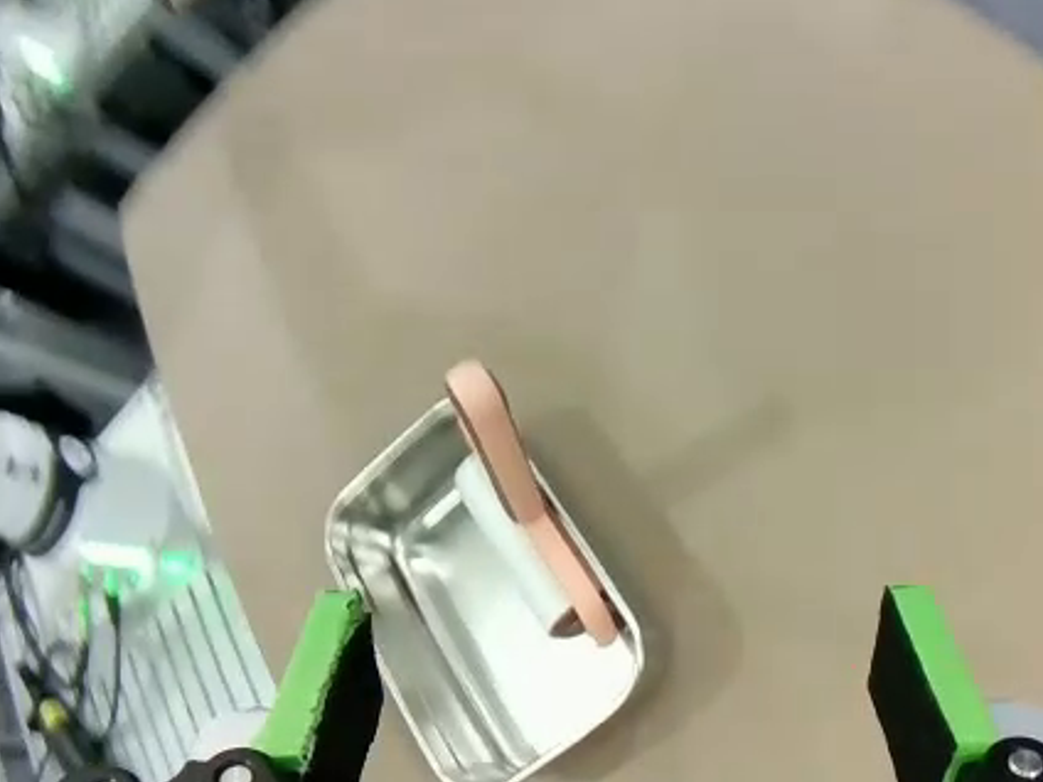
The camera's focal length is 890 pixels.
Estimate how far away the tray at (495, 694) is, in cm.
46.4
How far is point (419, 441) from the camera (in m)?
0.461
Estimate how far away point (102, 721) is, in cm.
76.2
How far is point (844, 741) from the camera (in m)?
0.381
